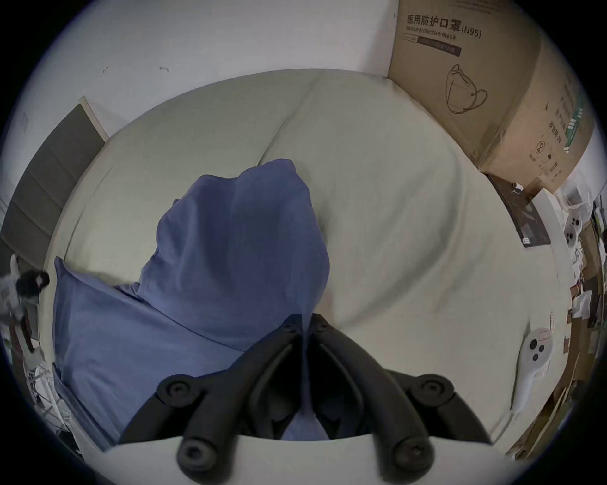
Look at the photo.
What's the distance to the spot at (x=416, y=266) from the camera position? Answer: 0.138 m
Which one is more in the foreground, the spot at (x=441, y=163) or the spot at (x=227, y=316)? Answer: the spot at (x=227, y=316)
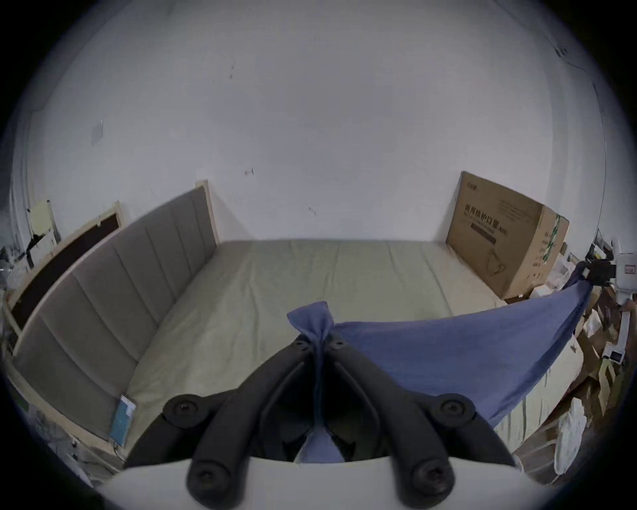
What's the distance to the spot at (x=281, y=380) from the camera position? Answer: 0.065 m
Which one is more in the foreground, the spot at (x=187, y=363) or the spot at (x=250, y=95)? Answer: the spot at (x=187, y=363)
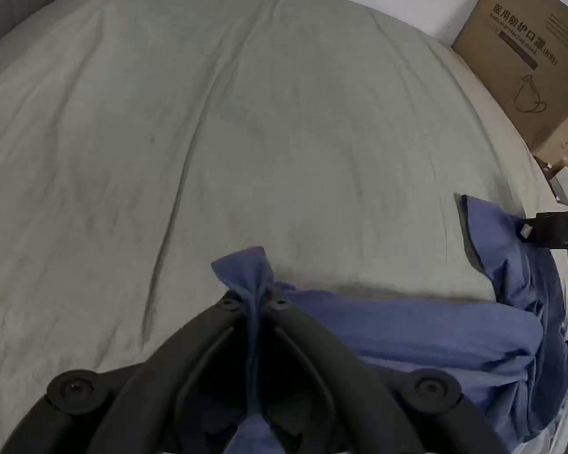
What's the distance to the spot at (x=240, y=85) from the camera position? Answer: 0.235 m
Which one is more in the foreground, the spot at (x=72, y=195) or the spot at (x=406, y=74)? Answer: the spot at (x=72, y=195)
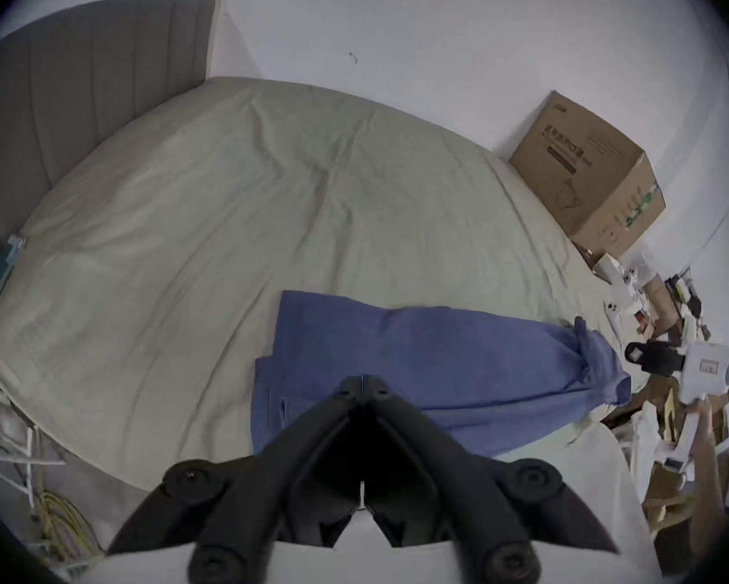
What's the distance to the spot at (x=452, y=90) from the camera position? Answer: 0.778 m
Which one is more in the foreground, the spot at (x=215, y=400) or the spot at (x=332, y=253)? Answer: the spot at (x=215, y=400)
